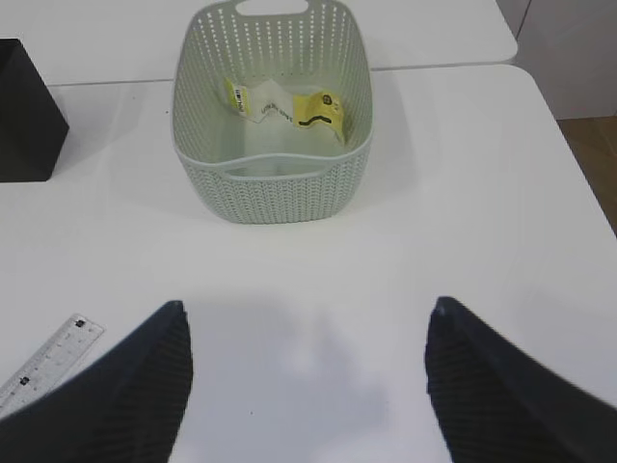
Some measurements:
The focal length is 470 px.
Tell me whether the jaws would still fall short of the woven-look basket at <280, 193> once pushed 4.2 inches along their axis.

yes

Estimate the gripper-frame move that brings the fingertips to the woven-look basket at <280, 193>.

0.6 inches left / 2.4 inches down / 9.1 inches forward

